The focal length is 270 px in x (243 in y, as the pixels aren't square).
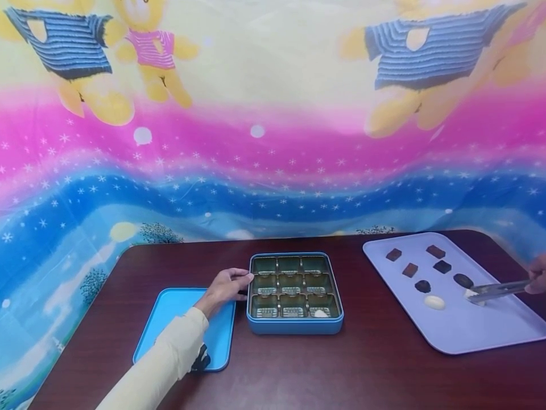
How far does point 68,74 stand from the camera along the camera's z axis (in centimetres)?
43.2

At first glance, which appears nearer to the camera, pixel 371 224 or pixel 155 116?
pixel 155 116

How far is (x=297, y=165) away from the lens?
0.548m

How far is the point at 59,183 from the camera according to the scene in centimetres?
53.9

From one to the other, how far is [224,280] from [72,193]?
0.420m

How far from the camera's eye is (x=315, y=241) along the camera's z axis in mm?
795

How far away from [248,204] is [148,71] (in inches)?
14.49

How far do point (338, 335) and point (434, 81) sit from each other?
519 millimetres

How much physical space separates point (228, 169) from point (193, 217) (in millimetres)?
195

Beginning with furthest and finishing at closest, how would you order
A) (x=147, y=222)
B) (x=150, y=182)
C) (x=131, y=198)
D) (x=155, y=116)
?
1. (x=147, y=222)
2. (x=131, y=198)
3. (x=150, y=182)
4. (x=155, y=116)

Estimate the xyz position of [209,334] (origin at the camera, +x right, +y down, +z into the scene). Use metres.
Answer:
(-0.129, 0.294, 0.536)

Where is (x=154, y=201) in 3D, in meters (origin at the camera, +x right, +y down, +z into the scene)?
(-0.298, -0.010, 0.647)

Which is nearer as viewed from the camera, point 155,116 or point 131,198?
point 155,116

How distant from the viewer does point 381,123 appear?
0.481 metres

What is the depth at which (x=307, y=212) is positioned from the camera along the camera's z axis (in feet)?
2.164

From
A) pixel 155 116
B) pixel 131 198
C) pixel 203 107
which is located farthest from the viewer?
pixel 131 198

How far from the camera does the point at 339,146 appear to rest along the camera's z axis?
1.682ft

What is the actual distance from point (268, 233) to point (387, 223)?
330mm

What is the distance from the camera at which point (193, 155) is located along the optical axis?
59.7cm

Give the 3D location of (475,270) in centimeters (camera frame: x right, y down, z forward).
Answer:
(44.9, 16.3, 64.2)

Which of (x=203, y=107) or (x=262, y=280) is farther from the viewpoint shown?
(x=262, y=280)

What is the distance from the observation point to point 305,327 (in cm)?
52.0

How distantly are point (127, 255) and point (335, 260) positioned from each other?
569 mm
